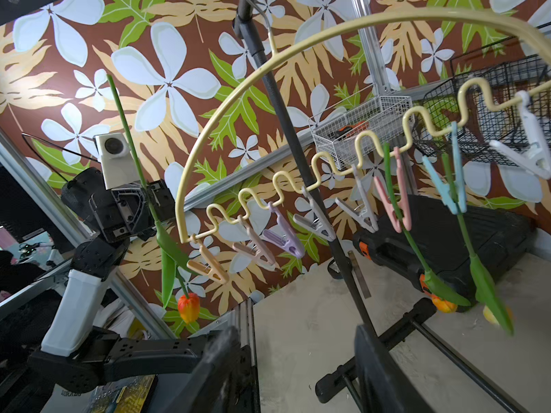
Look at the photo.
<question>Give me the depth of the surface at (x=159, y=261). Give it in centimeters. Number only.</question>
<answer>78.7</answer>
<question>Estimate the extra distance from the camera to the surface at (x=513, y=300) compared with the surface at (x=500, y=366). Give it in centimeters. Number only.</question>
<answer>6.6</answer>
<question>How far is the surface at (x=96, y=378) from me, looking through this camera in centimeters? Number only.</question>
<answer>49.9</answer>
<question>Tell me the distance from the viewpoint to the surface at (x=69, y=24). Give it in centimeters. Number only.</question>
<answer>59.9</answer>
